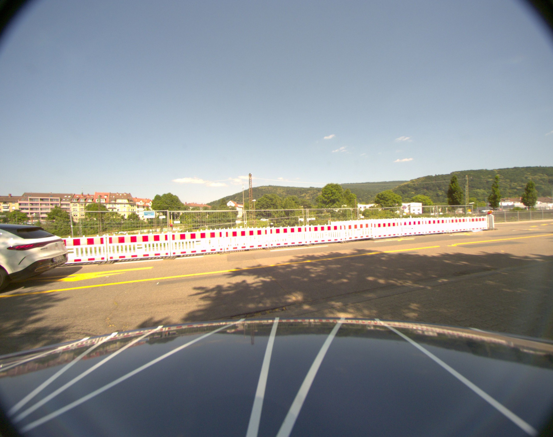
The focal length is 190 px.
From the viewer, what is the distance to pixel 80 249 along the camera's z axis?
7063 millimetres

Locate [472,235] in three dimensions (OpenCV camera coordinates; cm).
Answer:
(1271, 97, 1268)

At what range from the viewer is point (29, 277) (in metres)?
4.79

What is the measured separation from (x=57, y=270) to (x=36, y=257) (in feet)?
2.41

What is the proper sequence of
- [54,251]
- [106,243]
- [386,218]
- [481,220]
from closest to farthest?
[54,251]
[106,243]
[481,220]
[386,218]

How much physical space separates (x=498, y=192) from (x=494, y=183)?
1.28m

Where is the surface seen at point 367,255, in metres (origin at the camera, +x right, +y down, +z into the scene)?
(3.75, 1.43, 8.09)

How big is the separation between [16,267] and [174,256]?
3.91m

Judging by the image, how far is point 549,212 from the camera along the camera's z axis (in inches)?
1029

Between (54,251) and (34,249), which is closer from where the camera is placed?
(34,249)

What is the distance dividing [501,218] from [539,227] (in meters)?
10.3

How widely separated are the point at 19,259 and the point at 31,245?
0.43 metres

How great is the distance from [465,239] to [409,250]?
17.6 feet

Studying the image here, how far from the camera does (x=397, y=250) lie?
28.7 feet

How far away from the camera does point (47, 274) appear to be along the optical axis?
5.16 metres

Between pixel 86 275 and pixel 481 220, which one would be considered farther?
pixel 481 220

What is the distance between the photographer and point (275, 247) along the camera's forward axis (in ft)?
31.9

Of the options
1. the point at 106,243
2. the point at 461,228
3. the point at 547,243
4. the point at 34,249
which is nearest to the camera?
the point at 34,249

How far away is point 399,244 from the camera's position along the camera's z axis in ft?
33.4

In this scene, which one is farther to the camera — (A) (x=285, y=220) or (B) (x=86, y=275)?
(A) (x=285, y=220)

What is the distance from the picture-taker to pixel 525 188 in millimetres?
28308

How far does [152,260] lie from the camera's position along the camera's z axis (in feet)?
25.4

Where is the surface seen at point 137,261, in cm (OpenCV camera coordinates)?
(-547, 159, 760)
